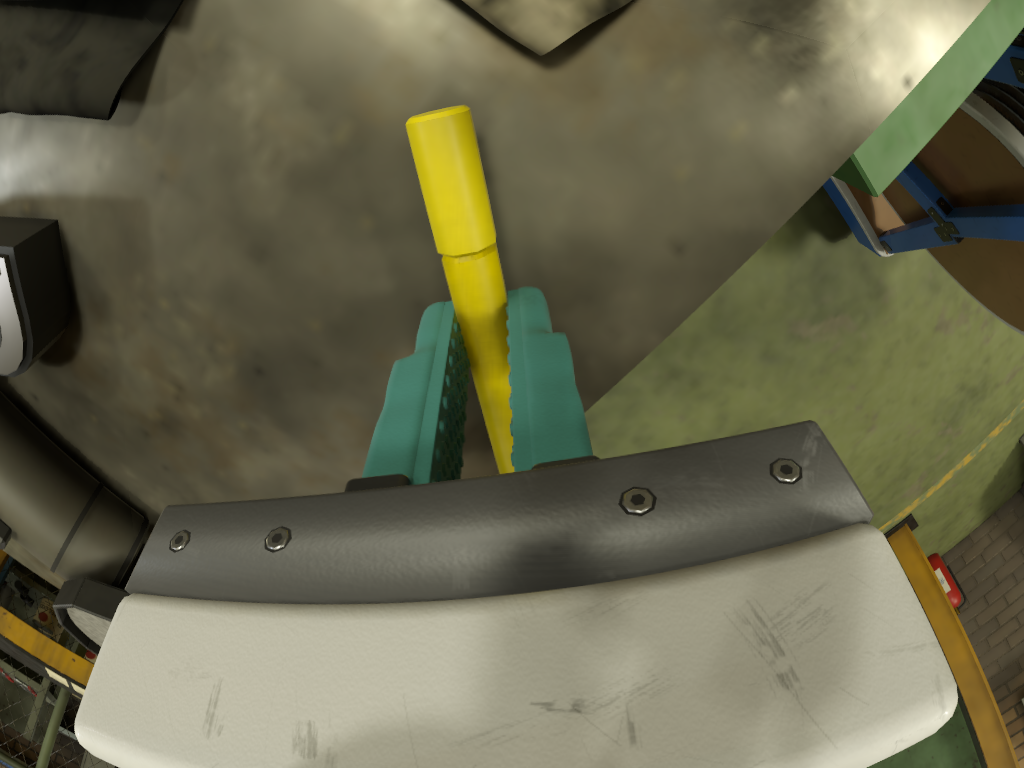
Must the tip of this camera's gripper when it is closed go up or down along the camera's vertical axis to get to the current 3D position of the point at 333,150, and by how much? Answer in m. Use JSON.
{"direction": "up", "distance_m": 0.053}

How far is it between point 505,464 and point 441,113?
0.377 ft

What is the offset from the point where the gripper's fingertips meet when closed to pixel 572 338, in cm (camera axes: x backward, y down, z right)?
(-2.5, 0.3, 2.9)

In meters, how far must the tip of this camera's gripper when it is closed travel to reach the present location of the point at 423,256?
0.03

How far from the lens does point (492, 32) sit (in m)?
0.12

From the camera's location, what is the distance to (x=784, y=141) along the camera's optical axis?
132mm

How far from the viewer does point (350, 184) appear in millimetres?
141

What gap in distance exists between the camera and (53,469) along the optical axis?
183mm

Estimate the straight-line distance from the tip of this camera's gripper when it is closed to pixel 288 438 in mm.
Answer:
113

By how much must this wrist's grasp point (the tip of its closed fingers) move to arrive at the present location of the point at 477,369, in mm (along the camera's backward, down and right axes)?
(3, 15, -3)

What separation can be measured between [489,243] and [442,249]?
1.2 centimetres

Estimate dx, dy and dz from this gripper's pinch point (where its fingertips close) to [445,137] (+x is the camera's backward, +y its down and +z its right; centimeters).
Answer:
(4.6, -3.9, -0.8)

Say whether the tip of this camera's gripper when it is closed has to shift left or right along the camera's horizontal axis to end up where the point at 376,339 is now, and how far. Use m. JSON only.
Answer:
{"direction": "left", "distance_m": 0.042}

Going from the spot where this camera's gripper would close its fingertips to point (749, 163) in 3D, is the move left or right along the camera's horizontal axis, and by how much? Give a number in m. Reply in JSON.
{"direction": "right", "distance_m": 0.085}

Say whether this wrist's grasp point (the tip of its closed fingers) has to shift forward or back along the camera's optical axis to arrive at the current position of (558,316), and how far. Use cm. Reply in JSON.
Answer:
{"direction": "forward", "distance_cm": 2.0}

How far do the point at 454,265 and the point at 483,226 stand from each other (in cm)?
1.3

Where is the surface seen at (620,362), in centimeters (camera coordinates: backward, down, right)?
(-18.3, -0.8, 4.1)

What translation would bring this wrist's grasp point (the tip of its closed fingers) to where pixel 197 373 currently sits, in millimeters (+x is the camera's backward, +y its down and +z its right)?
(-29, 14, -126)

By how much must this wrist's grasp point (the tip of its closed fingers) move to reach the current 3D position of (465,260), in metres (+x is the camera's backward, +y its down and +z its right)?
(0.026, -0.013, -0.005)

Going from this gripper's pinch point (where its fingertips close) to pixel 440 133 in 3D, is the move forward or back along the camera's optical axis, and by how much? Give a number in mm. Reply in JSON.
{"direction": "back", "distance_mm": 46}
